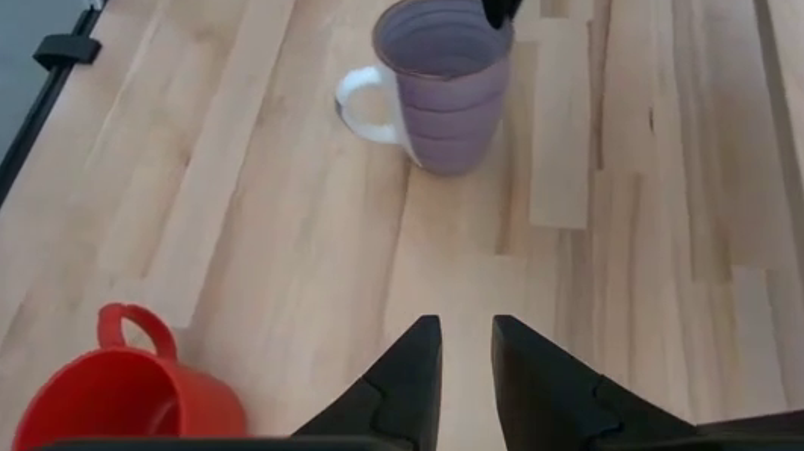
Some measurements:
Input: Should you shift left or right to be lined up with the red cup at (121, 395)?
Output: left
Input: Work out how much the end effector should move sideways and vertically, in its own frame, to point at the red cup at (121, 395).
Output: 7.4 in left, 4.9 in down
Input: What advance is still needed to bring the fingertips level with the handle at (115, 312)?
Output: 5.7 in
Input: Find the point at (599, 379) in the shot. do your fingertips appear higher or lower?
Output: higher
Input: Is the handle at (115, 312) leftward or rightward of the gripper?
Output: left
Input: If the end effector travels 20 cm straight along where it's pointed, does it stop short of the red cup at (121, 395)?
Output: no
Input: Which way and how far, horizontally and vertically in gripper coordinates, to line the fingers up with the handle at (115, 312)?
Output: 7.2 in left, 2.8 in down
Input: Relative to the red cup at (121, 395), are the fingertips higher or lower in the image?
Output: higher
